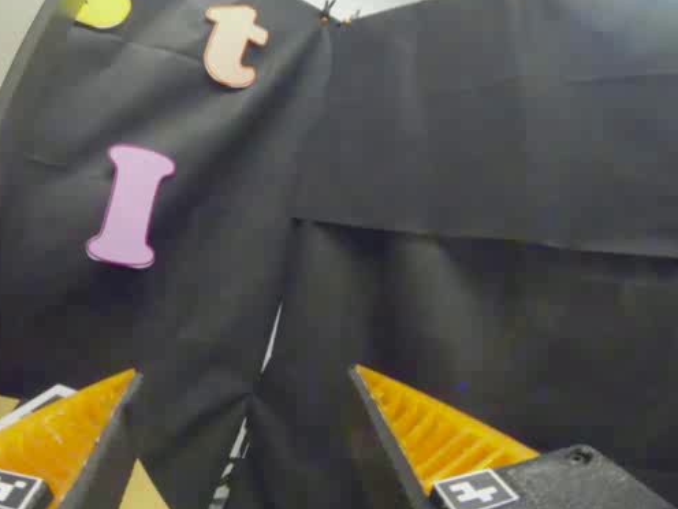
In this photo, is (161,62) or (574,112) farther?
(161,62)

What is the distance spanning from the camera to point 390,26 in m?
1.098

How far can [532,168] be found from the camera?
2.619 ft

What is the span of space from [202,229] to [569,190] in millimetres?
854

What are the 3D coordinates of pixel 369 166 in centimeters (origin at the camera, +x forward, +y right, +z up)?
(106.3, 8.0, 24.3)

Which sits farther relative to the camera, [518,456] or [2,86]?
[2,86]

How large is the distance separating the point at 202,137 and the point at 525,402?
1.002 metres

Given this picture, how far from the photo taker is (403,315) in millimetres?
949

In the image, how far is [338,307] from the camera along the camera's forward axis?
1.090 metres

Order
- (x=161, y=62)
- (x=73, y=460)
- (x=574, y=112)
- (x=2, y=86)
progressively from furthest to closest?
(x=161, y=62) → (x=574, y=112) → (x=2, y=86) → (x=73, y=460)

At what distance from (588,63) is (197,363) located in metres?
1.228

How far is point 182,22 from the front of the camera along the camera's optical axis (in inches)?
36.96

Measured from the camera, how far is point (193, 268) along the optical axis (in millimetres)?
1066

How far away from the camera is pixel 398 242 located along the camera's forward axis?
987 millimetres

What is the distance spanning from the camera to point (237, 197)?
1.112 metres

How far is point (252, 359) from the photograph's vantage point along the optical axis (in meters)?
1.190

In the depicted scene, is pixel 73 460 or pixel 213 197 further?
pixel 213 197

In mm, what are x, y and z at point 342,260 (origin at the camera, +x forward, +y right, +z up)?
(1116, 10, -18)

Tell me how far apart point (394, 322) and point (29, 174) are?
892mm

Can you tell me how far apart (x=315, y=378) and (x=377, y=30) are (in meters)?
1.102

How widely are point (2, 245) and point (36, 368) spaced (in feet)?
1.150

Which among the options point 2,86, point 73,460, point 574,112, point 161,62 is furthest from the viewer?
point 161,62

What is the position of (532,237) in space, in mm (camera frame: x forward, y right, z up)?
(800, 381, 27)
